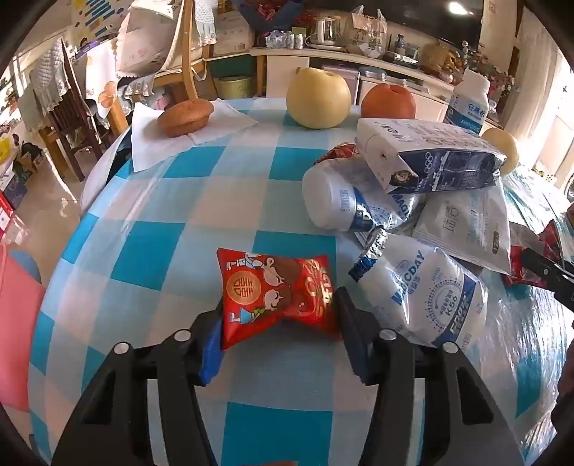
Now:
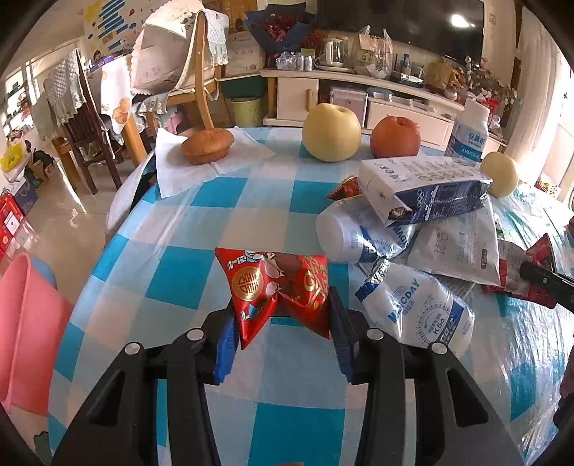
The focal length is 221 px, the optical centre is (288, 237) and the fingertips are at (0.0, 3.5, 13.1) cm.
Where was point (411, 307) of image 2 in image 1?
[417, 285]
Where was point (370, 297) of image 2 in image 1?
[368, 275]
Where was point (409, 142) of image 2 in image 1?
[404, 109]
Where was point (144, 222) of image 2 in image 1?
[115, 199]
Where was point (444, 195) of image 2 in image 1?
[455, 164]
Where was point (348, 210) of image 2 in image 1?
[340, 171]
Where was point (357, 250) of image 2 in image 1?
[348, 214]
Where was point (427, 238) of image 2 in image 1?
[435, 212]
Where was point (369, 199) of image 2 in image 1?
[367, 160]
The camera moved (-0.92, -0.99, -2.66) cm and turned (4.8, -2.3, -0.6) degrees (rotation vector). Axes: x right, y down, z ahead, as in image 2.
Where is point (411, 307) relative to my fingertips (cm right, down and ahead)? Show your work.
In image 1: (417, 285)
Lens distortion: too large to triangulate
Depth ~ 12.8 cm
Right of the camera ~ 8.3 cm
Down from the camera ~ 4.8 cm
From the fingertips = (right, down, depth) - fingertips = (8.3, 4.8, 12.8) - (0.0, 3.5, 13.1) = (8.3, 1.3, -0.3) cm
Would the fingertips close on that exact spot? no
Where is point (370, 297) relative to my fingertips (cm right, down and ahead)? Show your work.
In image 1: (368, 275)
Lens distortion: small
Corrected for the turn = (368, 275) rotated by (-4.8, 2.3, 0.6) degrees = (379, 296)
Parallax in x = 379 - 370 = 9 px, too small to triangulate
Depth ~ 14.1 cm
Right of the camera ~ 5.6 cm
Down from the camera ~ 4.2 cm
From the fingertips = (right, down, depth) - fingertips = (5.6, 4.2, 14.1) - (0.0, 3.5, 13.1) = (5.6, 0.7, 1.0) cm
Would the fingertips close on that exact spot? no
